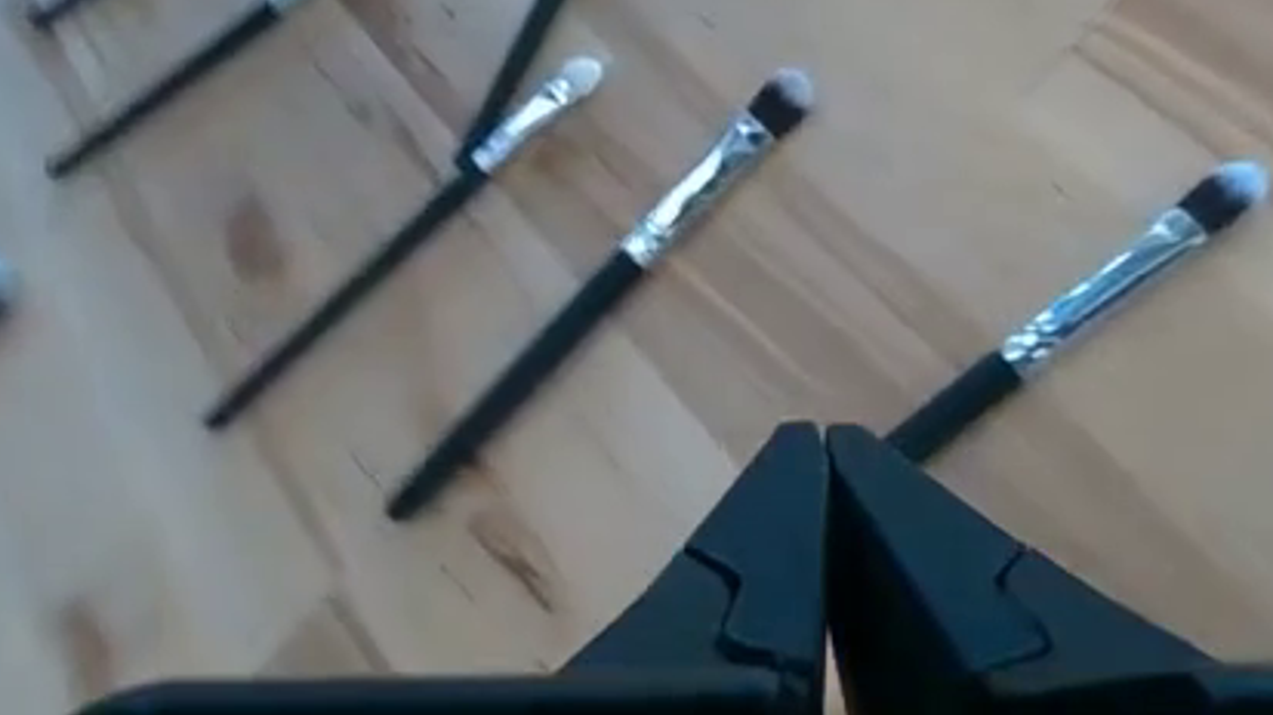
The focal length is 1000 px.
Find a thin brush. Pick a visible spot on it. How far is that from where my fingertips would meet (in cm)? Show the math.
Where the fingertips would meet: at (838, 462), depth ≈ 10.9 cm
Thin brush: at (765, 121), depth ≈ 21.8 cm
Forward = object depth - fingertip depth = 21.8 - 10.9 = 10.9 cm
Right of the fingertips ≈ -0.5 cm
Down from the fingertips ≈ -5.6 cm
Distance = √(forward² + right² + down²) = √(10.9² + (-0.5)² + (-5.6)²) = 12.3 cm
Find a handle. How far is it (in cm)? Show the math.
Location: (593, 300)
Opposite edges: (393, 517), (631, 262)
Size in the image = √((631 - 393)² + (517 - 262)²) = 349 px
True size ≈ 8.2 cm
Depth = focal length × true size / size in the image = 1000 × 8.2 / 349 = 23.5 cm
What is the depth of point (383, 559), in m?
0.23
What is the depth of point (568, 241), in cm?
23.4
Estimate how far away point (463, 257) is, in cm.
24.6
